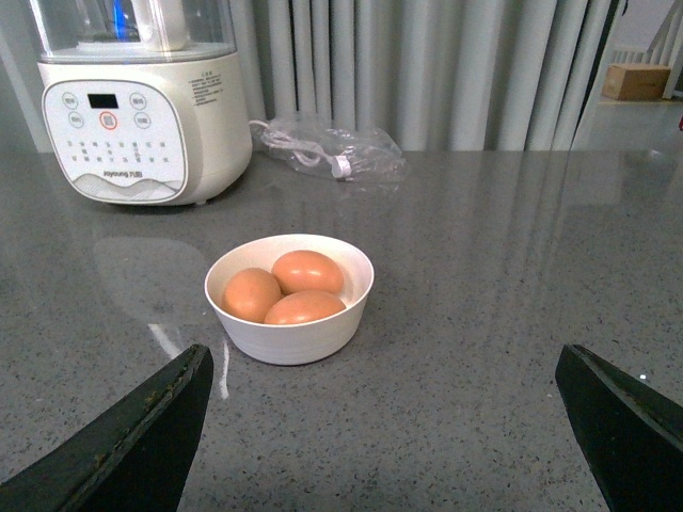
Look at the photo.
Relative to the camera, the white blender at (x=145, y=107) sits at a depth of seventeen inches.
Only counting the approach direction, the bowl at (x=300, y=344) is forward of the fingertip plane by five inches.
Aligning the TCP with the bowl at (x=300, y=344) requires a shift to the left.
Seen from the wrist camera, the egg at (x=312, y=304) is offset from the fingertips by one inch to the left.
